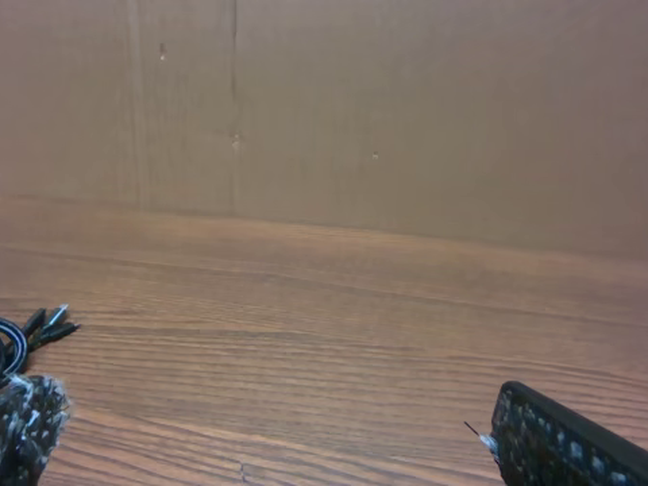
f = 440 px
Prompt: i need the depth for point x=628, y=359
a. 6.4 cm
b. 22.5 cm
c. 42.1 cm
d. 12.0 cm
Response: c. 42.1 cm

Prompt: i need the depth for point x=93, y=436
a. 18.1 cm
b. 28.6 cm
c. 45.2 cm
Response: b. 28.6 cm

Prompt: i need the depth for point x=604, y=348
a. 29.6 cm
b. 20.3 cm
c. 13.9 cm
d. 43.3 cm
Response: d. 43.3 cm

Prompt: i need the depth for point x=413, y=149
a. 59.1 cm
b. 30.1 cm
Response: a. 59.1 cm

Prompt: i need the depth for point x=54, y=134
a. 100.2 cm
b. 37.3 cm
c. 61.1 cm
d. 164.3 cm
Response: c. 61.1 cm

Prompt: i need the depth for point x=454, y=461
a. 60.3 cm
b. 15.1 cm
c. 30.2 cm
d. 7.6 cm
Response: c. 30.2 cm

